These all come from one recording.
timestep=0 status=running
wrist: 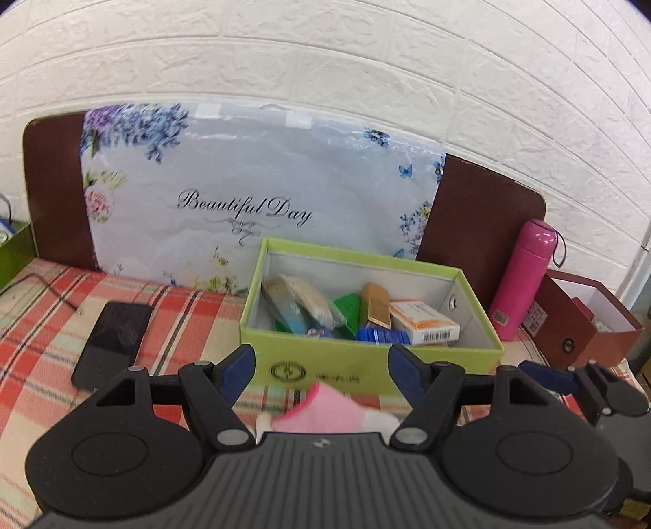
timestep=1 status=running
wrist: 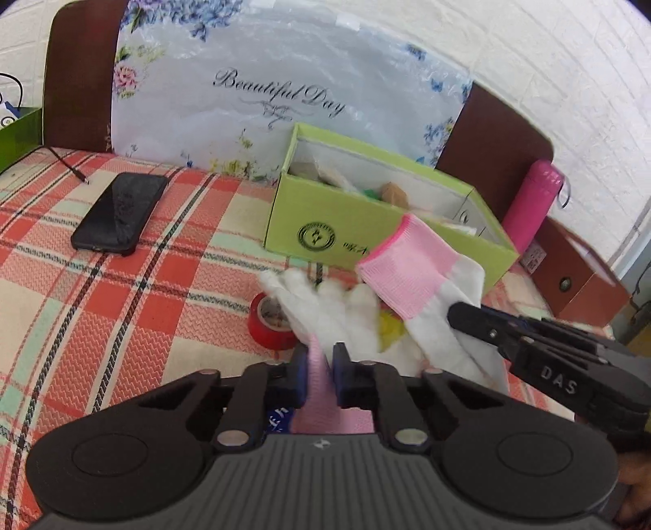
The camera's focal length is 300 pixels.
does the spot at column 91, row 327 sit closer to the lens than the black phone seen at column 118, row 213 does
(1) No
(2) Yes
2
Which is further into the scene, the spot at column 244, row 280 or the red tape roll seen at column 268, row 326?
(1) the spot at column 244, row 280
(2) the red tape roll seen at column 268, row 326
1
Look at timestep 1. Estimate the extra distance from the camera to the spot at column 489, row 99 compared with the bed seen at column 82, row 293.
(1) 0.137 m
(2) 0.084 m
1
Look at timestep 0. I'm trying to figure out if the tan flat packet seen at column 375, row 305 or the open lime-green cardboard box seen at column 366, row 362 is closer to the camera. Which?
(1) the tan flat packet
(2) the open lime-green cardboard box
2
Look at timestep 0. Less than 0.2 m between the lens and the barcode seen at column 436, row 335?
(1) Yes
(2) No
2
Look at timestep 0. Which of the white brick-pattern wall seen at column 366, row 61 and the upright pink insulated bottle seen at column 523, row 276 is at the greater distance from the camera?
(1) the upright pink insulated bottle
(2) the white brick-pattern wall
1
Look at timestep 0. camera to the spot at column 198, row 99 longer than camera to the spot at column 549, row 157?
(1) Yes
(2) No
2
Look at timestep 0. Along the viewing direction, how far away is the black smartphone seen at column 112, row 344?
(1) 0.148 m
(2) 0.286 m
2
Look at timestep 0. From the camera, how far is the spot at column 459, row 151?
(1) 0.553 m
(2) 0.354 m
2
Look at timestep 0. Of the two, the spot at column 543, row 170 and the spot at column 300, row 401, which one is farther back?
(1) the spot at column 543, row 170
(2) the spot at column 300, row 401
1
